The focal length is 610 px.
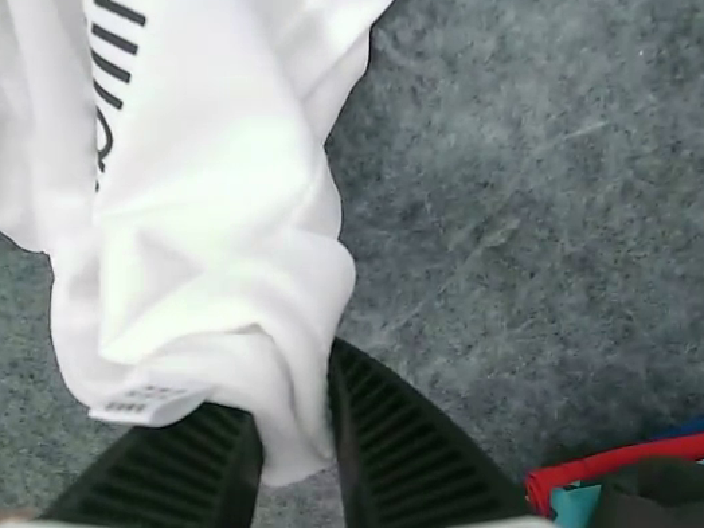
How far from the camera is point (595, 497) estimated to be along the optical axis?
181mm

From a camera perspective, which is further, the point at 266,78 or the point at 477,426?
the point at 477,426

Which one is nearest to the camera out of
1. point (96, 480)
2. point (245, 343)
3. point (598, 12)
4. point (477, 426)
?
point (96, 480)

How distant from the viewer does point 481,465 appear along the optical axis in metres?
0.091

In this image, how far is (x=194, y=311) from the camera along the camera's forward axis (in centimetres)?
11.7

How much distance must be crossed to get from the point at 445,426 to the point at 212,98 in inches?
3.22

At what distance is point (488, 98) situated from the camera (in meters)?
0.182

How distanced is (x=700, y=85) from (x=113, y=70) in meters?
0.167

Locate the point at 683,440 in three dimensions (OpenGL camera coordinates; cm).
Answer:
(11.3, -6.0, -21.5)

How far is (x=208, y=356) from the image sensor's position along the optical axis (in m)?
0.110

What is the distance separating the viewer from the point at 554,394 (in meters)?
0.223

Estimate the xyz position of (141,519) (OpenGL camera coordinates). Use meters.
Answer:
(-0.028, -0.034, -0.081)

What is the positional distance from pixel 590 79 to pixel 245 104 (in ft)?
0.359

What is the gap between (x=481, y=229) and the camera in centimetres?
19.7

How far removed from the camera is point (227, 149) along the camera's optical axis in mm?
131

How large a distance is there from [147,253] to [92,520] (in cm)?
6.0

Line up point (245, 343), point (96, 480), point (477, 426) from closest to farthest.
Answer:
point (96, 480) < point (245, 343) < point (477, 426)

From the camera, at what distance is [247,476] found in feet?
0.339

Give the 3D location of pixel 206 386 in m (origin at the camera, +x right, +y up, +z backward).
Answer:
(-0.025, -0.021, -0.106)

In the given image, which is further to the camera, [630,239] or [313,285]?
[630,239]

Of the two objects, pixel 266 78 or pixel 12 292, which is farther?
pixel 12 292

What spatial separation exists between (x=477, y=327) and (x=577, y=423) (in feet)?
0.185
